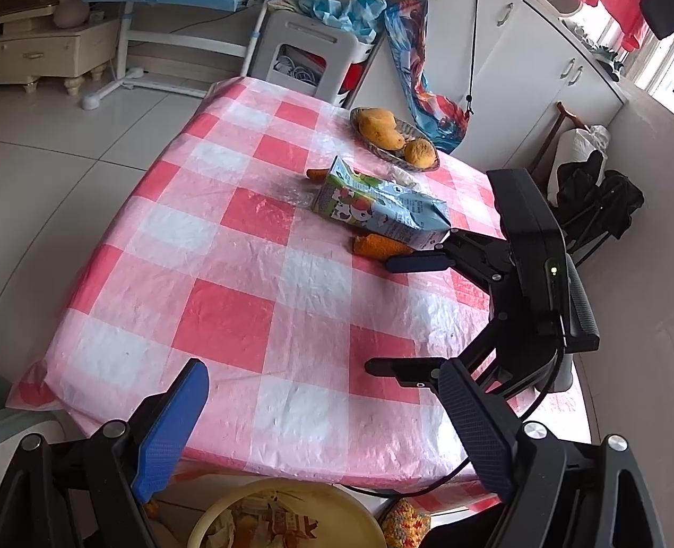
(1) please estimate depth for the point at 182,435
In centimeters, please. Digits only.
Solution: 8.7
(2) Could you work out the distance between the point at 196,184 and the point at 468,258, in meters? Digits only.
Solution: 0.239
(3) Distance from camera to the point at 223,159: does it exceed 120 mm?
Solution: Yes.
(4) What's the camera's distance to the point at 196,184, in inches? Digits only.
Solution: 10.2
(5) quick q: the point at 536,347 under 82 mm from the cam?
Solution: No.
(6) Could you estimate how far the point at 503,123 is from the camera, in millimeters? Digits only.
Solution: 1233
